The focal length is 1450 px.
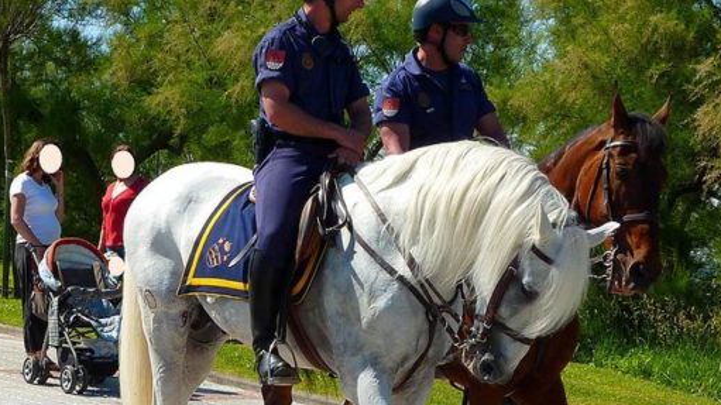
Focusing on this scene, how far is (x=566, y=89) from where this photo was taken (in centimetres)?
2067

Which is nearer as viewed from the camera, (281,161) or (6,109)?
(281,161)

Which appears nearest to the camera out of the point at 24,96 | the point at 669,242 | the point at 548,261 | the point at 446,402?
the point at 548,261

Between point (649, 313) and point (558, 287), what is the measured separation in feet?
48.7

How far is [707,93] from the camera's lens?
19.1m

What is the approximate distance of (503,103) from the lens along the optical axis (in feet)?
72.0

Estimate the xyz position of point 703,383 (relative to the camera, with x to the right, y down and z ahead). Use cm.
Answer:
(409, 215, 1726)

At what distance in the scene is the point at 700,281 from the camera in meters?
20.5

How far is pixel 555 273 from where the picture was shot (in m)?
5.33

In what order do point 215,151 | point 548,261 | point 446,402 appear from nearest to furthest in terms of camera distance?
point 548,261
point 446,402
point 215,151

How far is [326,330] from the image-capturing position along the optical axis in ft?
19.5

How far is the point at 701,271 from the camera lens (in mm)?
20557

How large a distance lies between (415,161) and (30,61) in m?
29.7

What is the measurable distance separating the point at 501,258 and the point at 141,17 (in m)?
28.2

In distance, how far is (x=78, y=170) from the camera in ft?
114

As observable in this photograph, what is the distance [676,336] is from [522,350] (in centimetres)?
1439

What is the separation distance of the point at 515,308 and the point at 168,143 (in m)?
28.3

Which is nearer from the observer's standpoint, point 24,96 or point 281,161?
point 281,161

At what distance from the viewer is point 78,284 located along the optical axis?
43.2 feet

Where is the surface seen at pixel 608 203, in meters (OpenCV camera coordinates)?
(1.34, 0.01, 7.80)

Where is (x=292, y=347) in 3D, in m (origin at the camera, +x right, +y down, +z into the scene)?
(-0.29, 0.62, 6.17)

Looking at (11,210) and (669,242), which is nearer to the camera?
(11,210)

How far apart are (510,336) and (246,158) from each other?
21.6 meters
